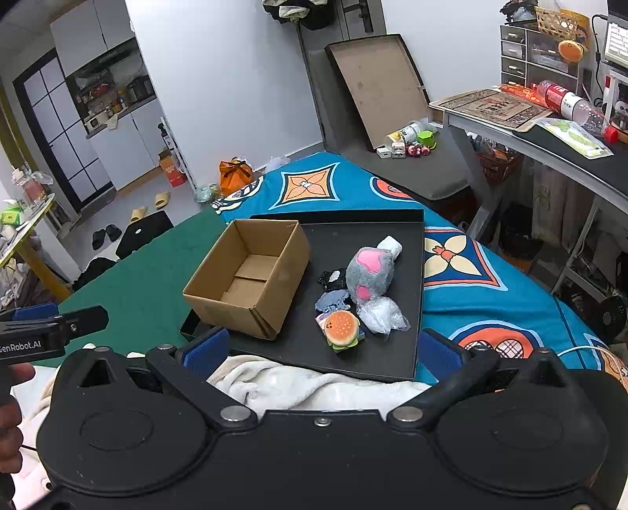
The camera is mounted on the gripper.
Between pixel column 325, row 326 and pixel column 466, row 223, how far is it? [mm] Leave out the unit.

689

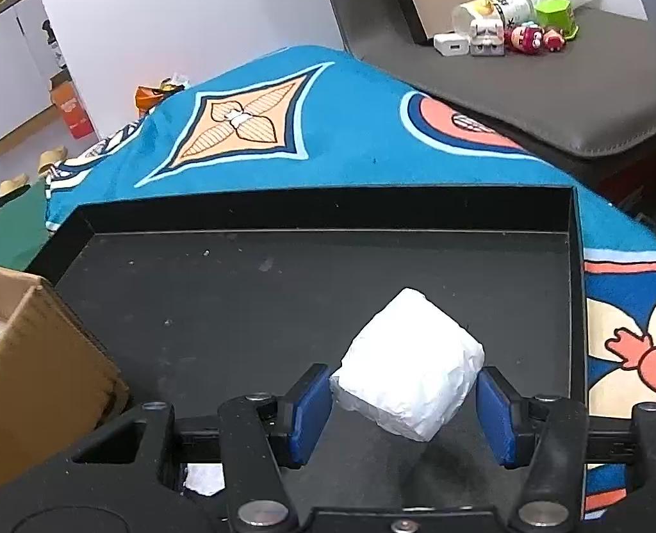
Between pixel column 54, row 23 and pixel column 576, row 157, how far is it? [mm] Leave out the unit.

1428

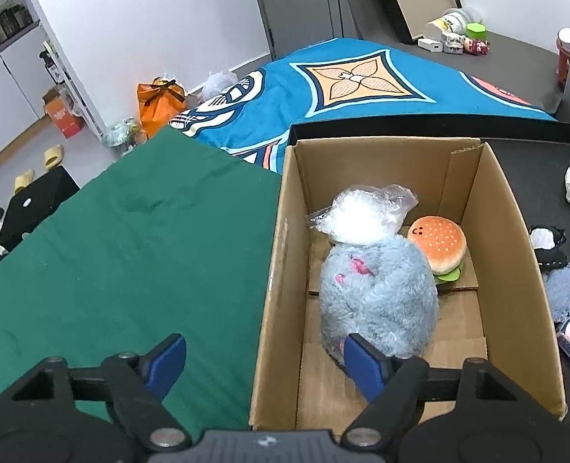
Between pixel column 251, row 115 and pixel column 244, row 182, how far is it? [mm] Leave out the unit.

131

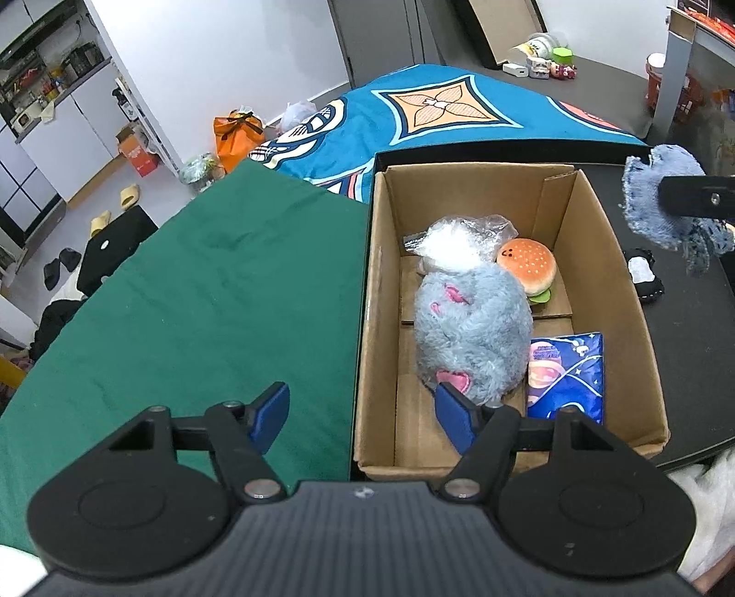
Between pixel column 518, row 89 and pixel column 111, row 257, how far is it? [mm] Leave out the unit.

1097

